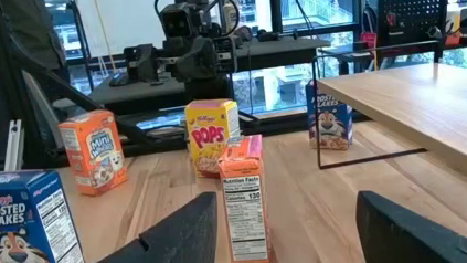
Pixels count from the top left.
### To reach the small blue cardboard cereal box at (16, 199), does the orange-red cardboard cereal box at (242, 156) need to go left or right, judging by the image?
left

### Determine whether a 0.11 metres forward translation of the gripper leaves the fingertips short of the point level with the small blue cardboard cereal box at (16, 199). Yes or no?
Yes

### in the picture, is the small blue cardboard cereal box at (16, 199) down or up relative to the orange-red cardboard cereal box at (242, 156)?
down

